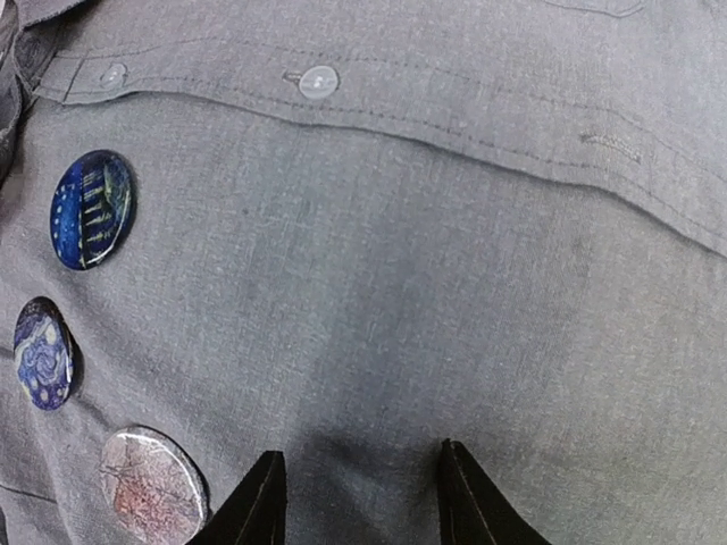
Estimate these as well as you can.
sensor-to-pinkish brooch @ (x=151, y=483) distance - 10cm
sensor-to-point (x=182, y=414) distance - 10cm
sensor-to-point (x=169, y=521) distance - 10cm
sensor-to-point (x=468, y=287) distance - 9cm
